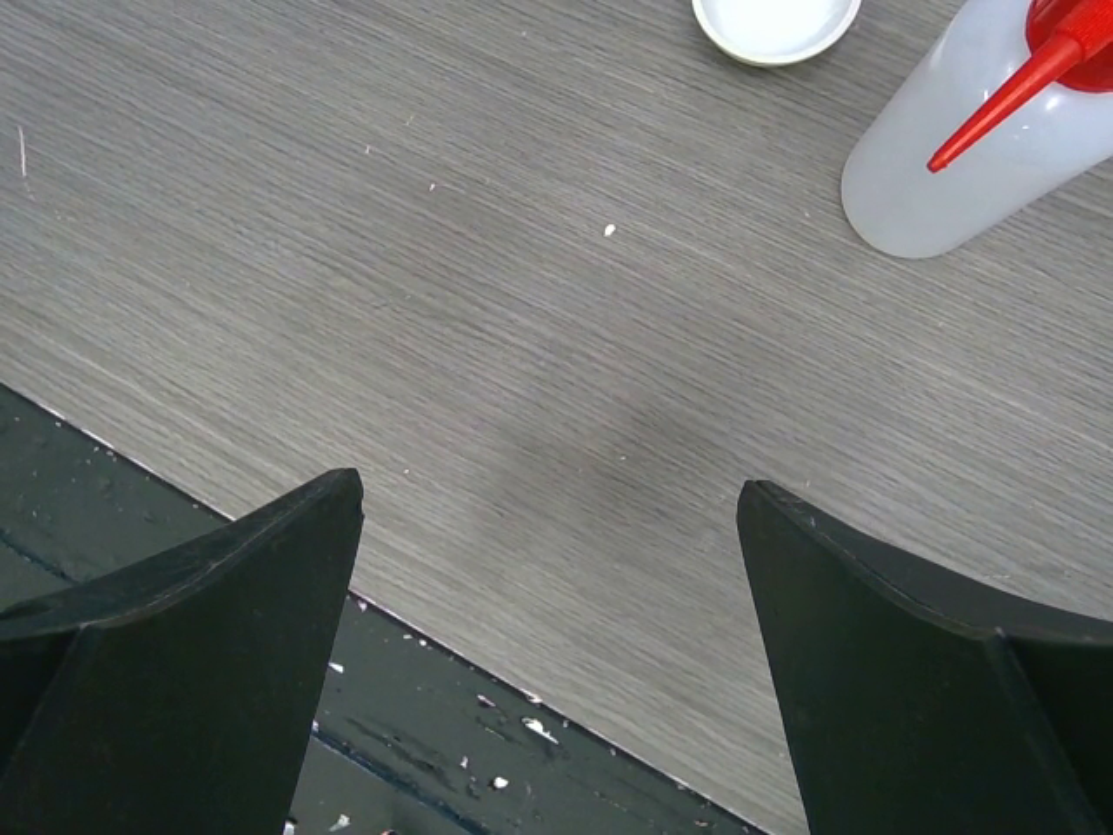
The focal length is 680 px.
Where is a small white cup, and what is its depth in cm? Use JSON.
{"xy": [762, 33], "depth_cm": 27.6}
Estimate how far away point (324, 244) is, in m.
0.302
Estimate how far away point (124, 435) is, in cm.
30.8
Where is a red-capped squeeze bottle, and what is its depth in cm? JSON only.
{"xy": [1002, 113], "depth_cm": 14.6}
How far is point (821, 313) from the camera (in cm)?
28.0
